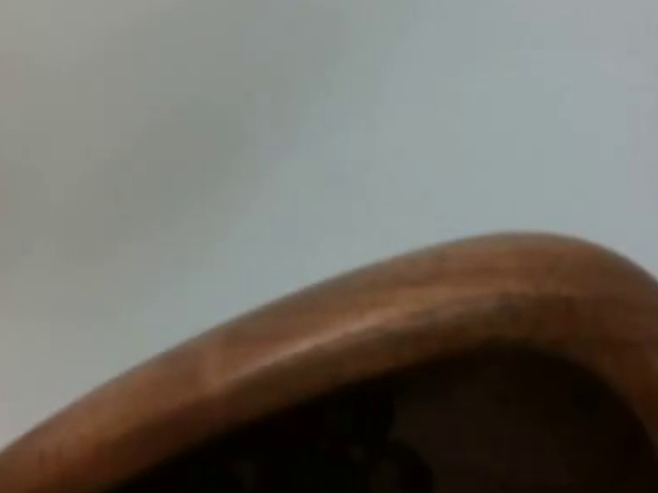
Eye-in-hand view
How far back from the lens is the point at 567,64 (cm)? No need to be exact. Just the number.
46
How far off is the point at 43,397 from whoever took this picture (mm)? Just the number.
348
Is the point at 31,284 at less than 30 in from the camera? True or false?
True
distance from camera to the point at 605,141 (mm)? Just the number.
471
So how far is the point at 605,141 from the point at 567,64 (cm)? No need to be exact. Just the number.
4
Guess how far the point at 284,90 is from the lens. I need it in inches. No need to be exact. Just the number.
16
